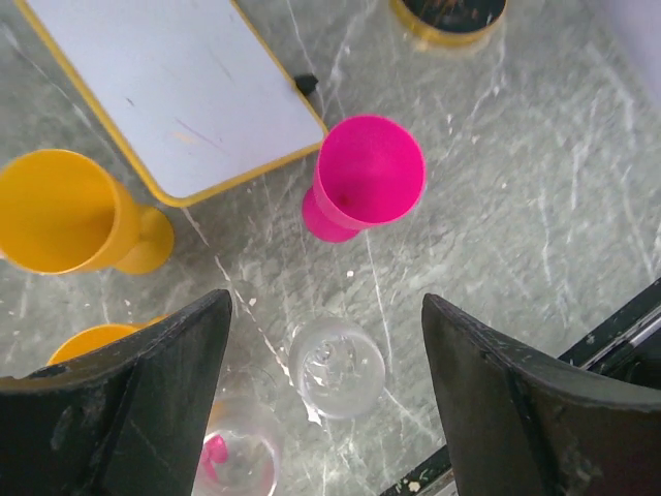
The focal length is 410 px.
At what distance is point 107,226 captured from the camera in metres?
0.38

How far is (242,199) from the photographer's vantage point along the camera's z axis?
446 mm

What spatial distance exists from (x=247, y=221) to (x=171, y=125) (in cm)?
14.1

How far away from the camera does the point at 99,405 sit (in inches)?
2.73

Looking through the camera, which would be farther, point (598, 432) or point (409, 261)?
point (409, 261)

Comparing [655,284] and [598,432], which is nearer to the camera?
[598,432]

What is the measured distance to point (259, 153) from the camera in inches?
14.61

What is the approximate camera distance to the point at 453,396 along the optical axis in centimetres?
11.1

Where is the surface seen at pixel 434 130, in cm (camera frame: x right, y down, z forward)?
(12.7, -14.5, 48.9)

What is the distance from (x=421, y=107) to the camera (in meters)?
0.49

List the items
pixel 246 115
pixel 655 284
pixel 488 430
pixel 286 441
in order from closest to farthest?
pixel 488 430, pixel 246 115, pixel 286 441, pixel 655 284

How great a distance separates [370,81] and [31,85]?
37.0 centimetres

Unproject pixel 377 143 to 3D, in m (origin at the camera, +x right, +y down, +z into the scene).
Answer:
(0.039, -0.087, 0.328)

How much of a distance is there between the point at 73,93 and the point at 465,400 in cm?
49.5

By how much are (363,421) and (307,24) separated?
1.516ft

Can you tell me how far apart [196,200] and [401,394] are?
1.001 feet

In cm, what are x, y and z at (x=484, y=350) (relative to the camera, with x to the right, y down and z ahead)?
(3.6, 2.3, 9.3)

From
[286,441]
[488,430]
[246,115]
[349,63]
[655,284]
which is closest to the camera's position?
[488,430]

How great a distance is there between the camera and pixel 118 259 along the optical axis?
310mm

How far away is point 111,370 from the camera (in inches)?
3.00

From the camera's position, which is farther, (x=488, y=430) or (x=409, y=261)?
(x=409, y=261)

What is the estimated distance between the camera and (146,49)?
1.135 ft

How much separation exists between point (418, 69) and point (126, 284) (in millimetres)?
418
